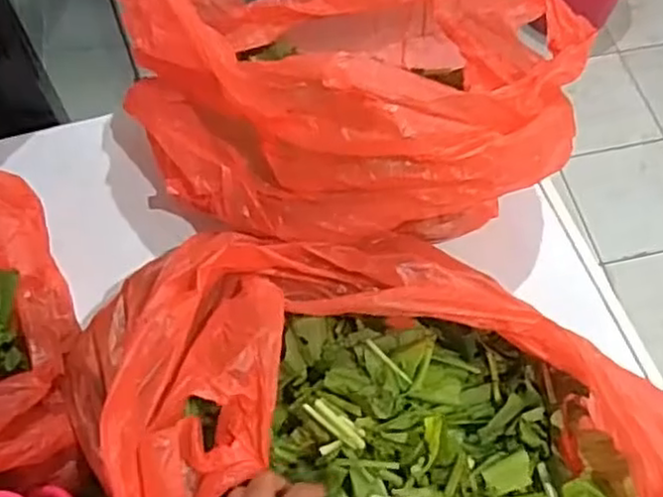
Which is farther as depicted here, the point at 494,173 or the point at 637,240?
the point at 637,240

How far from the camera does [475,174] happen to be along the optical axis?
504mm

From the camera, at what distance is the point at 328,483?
19.34 inches

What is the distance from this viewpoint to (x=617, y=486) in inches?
19.15

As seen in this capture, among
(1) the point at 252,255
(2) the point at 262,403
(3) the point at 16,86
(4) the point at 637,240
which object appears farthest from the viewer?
(4) the point at 637,240

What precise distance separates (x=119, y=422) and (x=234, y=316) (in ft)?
0.358

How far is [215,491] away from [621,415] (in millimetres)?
277

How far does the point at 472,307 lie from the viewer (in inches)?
20.39

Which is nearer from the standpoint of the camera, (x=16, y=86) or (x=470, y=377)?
(x=470, y=377)

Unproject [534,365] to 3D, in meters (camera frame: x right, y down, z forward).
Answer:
(0.160, 0.093, 0.535)

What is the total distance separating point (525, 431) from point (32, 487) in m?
0.367

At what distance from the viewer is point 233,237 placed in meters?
0.534

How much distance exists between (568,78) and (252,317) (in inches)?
12.55

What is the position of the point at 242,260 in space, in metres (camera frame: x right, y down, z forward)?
(-0.067, 0.010, 0.528)

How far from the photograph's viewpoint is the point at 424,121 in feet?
1.575

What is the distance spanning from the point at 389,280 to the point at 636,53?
172.0 cm

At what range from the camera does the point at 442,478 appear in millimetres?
489

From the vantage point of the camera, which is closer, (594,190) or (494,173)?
(494,173)

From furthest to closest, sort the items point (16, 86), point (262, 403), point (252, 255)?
point (16, 86) → point (252, 255) → point (262, 403)

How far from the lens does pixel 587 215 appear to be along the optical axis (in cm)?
172.0

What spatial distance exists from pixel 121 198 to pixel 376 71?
30.9cm

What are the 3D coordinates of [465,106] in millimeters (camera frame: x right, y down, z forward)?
(103, -107, 529)

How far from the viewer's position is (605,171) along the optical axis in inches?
69.41
